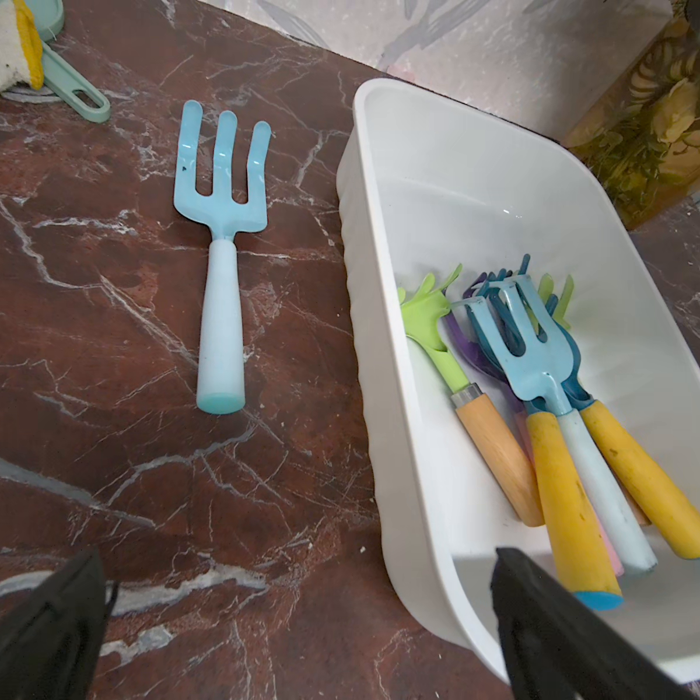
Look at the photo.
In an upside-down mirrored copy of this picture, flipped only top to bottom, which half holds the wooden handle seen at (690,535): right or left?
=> Right.
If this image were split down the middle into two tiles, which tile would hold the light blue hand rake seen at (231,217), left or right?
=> Left.
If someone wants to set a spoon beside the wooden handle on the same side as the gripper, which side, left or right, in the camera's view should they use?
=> Left.
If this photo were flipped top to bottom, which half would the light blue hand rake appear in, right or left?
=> Left.
